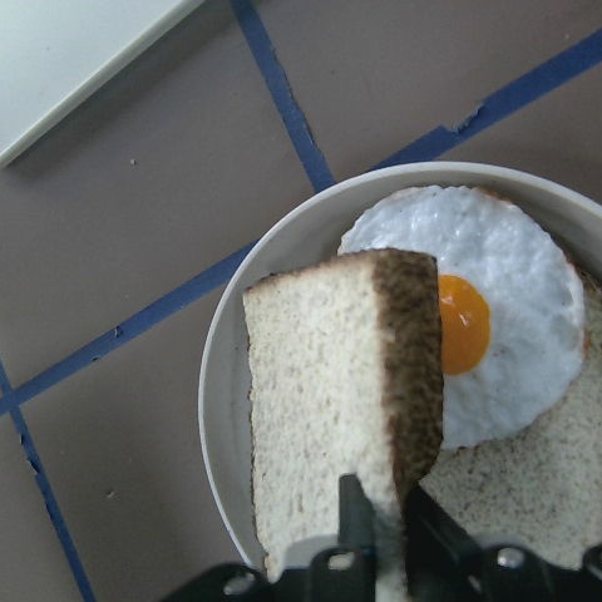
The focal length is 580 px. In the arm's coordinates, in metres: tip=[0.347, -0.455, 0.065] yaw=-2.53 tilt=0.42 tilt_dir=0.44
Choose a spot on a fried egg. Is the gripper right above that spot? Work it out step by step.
Fried egg: pixel (492, 301)
Where the gripper would land: (438, 453)
Offset right in the picture ≈ 0.022 m
Offset up in the picture ≈ 0.056 m
Picture right, in the arm's axes = (cos(yaw), sin(yaw)) = (cos(-2.53), sin(-2.53)) = (-0.819, -0.574)
Picture up, in the arm's axes = (-sin(yaw), cos(yaw)) = (0.574, -0.819)
Move = offset right · picture right + offset up · picture up = 0.022 · (-0.819, -0.574) + 0.056 · (0.574, -0.819) = (0.014, -0.058) m
New position = tip + move = (0.347, -0.455) + (0.014, -0.058) = (0.361, -0.513) m
Length of the move = √(0.014² + (-0.058)²) = 0.060 m
Lined up (within 0.02 m)? 0.060 ≥ 0.02, so no
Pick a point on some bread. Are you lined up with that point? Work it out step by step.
Bread: pixel (329, 428)
Where the gripper would land: (438, 453)
Offset right in the picture ≈ -0.013 m
Offset up in the picture ≈ 0.024 m
Picture right, in the arm's axes = (cos(yaw), sin(yaw)) = (cos(-2.53), sin(-2.53)) = (-0.819, -0.574)
Picture up, in the arm's axes = (-sin(yaw), cos(yaw)) = (0.574, -0.819)
Move = offset right · picture right + offset up · picture up = -0.013 · (-0.819, -0.574) + 0.024 · (0.574, -0.819) = (0.024, -0.012) m
New position = tip + move = (0.347, -0.455) + (0.024, -0.012) = (0.371, -0.467) m
Length of the move = √(0.024² + (-0.012)²) = 0.027 m
Lined up (within 0.02 m)? 0.027 ≥ 0.02, so no
